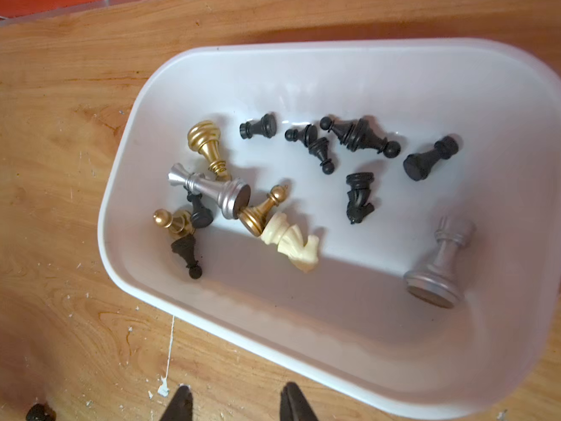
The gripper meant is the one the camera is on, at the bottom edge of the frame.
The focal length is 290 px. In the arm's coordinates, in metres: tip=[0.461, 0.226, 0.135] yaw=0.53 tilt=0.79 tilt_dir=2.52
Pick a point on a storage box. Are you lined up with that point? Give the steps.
Storage box: pixel (347, 77)
Spot straight below the gripper: (280, 372)
Gap right in the picture ≈ 0.044 m
Gap up in the picture ≈ 0.156 m
Picture right, in the arm's axes = (cos(yaw), sin(yaw)) = (cos(0.53), sin(0.53)) = (0.863, 0.506)
Picture up, in the arm's axes = (-sin(yaw), cos(yaw)) = (-0.506, 0.863)
Move = gap right * picture right + gap up * picture up = 0.044 * (0.863, 0.506) + 0.156 * (-0.506, 0.863) = (-0.041, 0.157) m
New position = tip + move = (0.461, 0.226) + (-0.041, 0.157) = (0.420, 0.383) m
Distance to move = sqrt((-0.041)^2 + 0.157^2) = 0.162 m
Lined up (within 0.02 m)? 0.162 >= 0.02, so no
